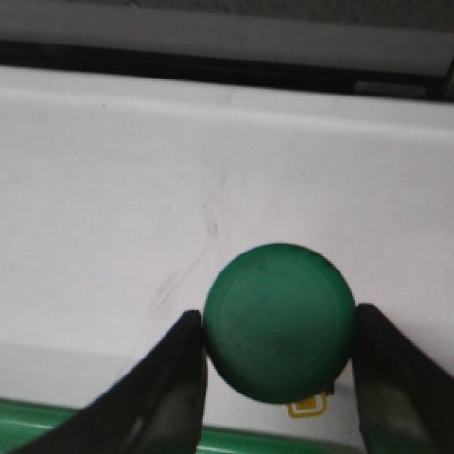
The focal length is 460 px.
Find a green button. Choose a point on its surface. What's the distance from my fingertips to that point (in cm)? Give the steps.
Where the fingertips would meet: pixel (286, 343), depth ≈ 11.7 cm
Green button: pixel (279, 309), depth ≈ 11.4 cm
Ahead = object depth − fingertip depth = 11.4 − 11.7 = -0.3 cm
Right of the fingertips ≈ -0.2 cm
Down from the fingertips ≈ -0.9 cm
Total distance = √(ahead² + right² + down²) = √((-0.3)² + (-0.2)² + (-0.9)²) = 1.0 cm
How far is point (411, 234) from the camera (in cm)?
23.3
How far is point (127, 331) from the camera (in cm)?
22.1
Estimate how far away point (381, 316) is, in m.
0.106
